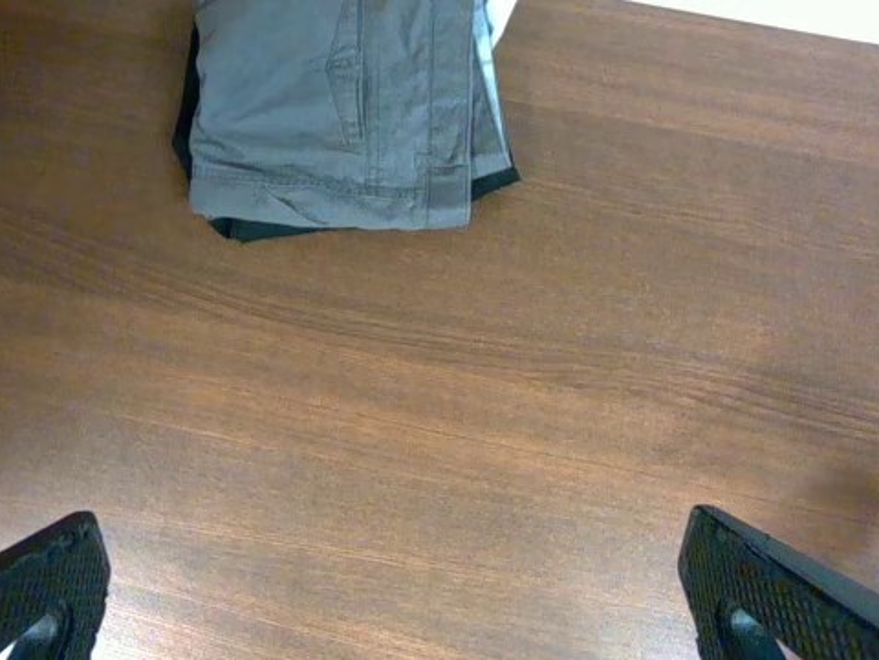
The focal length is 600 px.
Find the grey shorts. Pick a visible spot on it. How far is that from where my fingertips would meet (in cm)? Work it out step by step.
Where the fingertips would meet: at (394, 542), depth: about 9.5 cm
Grey shorts: at (347, 134), depth: about 51.6 cm
Forward = object depth - fingertip depth = 51.6 - 9.5 = 42.1 cm
Right of the fingertips: about -4.6 cm
Down from the fingertips: about -20.5 cm
Total distance = sqrt(forward^2 + right^2 + down^2) = sqrt(42.1^2 + (-4.6)^2 + (-20.5)^2) = 47.1 cm
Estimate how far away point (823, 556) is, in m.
0.488
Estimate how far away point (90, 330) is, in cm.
52.4
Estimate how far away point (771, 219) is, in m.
0.567
